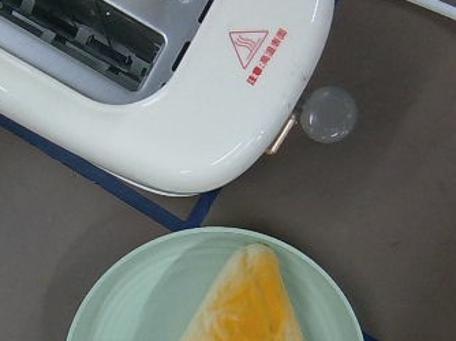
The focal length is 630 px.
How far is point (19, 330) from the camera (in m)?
0.430
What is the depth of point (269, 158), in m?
0.415
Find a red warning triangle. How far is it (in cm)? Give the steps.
Location: (247, 42)
Edge pixels: (248, 30), (248, 64)
Apparent size = 64 - 30 = 34 px
True size ≈ 1.3 cm
Distance from the camera = focal length * true size / apparent size = 630 * 1.3 / 34 = 24.1 cm
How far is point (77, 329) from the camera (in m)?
0.407
